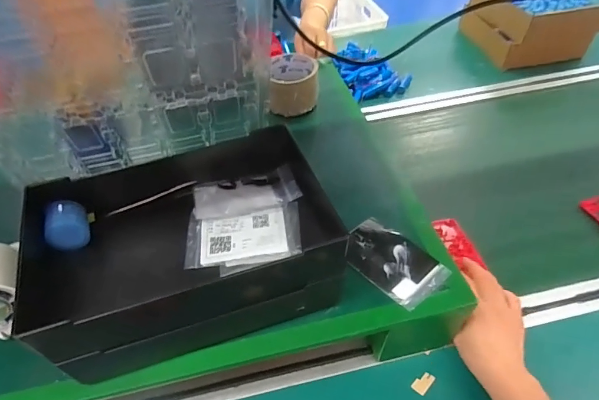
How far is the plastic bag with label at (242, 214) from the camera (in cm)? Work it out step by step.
Edge pixels: (188, 222), (299, 222)
Real size ≈ 10.7 cm
Apparent size = 299 - 188 = 111 px
Focal length ≈ 400 px
Distance from the camera = focal length * real size / apparent size = 400 * 10.7 / 111 = 38.6 cm
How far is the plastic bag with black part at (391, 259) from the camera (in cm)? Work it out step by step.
Edge pixels: (352, 230), (433, 293)
Real size ≈ 11.1 cm
Apparent size = sqrt((433 - 352)^2 + (293 - 230)^2) = 103 px
Distance from the camera = focal length * real size / apparent size = 400 * 11.1 / 103 = 43.1 cm
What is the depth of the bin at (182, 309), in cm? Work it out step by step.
Edge pixels: (13, 313), (347, 230)
Real size ≈ 34.1 cm
Apparent size = sqrt((347 - 13)^2 + (313 - 230)^2) = 344 px
Distance from the camera = focal length * real size / apparent size = 400 * 34.1 / 344 = 39.7 cm
